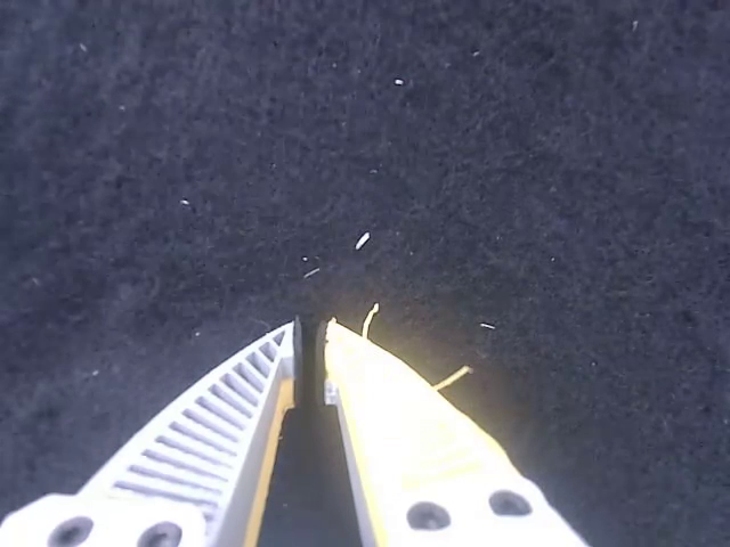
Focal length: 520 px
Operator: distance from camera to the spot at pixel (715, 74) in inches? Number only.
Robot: 5
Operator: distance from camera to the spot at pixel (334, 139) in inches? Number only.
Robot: 5
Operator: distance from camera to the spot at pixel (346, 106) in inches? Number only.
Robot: 5
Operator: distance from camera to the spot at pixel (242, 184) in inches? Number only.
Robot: 5
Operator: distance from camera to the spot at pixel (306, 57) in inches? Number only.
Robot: 5
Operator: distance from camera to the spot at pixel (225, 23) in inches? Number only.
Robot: 5
